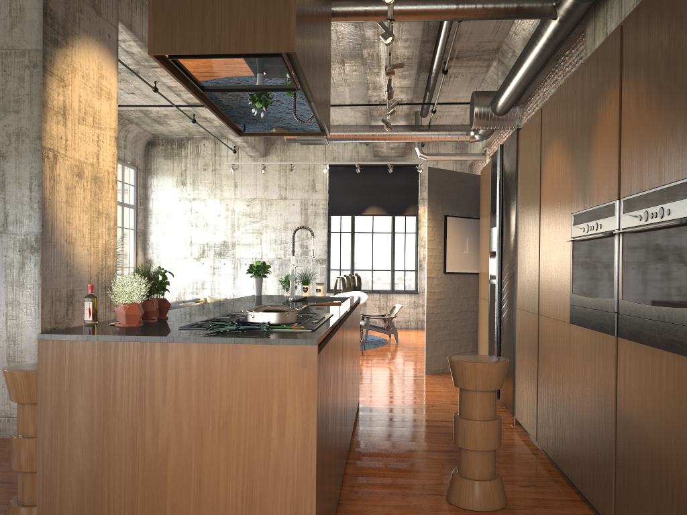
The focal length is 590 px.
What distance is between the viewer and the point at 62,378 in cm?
262

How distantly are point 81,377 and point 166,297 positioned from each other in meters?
14.6

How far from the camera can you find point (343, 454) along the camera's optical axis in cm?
432

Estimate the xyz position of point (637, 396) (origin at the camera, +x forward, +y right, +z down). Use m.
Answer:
(3.14, 1.55, 0.63)

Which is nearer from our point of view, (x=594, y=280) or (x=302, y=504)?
(x=302, y=504)

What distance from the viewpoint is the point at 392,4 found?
5.07 metres

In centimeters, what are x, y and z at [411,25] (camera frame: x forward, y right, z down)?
(752, 86, -318)

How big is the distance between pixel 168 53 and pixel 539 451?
14.2 feet

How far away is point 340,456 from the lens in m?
3.98

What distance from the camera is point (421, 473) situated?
457 cm

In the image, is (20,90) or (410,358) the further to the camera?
(410,358)

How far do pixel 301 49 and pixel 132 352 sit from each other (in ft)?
5.18

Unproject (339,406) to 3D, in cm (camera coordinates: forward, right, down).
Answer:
(381, -3, 83)

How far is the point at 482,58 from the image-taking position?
10.3 m

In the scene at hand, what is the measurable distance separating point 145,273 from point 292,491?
1450 millimetres

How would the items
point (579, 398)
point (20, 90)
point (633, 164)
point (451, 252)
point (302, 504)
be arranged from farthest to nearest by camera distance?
point (451, 252) → point (20, 90) → point (579, 398) → point (633, 164) → point (302, 504)

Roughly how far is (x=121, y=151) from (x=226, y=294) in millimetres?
4633

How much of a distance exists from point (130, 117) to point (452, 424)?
12.0 m

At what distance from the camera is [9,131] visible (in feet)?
17.6

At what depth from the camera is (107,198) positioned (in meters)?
6.62

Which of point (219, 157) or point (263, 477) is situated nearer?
point (263, 477)

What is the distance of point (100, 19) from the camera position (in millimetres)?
6414

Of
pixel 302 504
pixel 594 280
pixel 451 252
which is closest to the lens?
pixel 302 504
